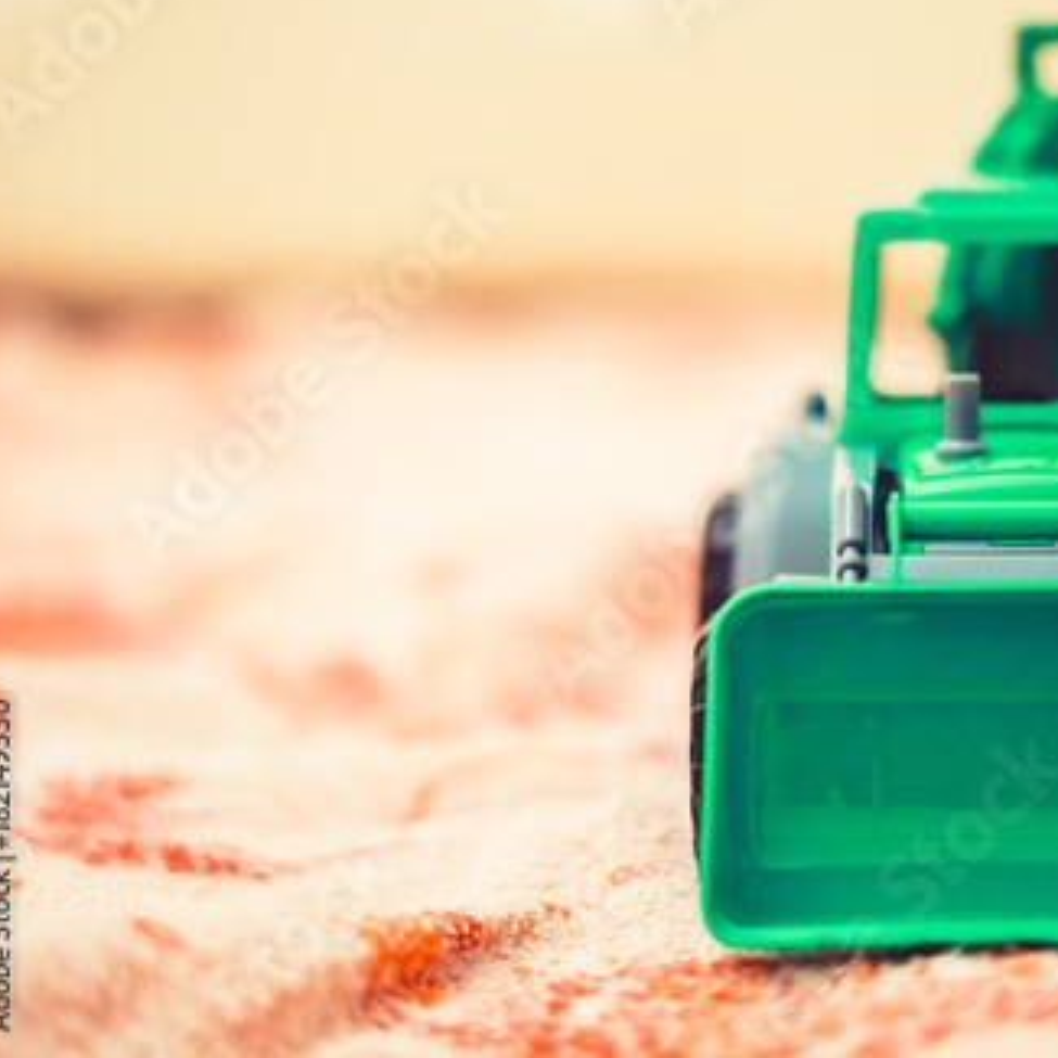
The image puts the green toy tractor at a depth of 18 inches.
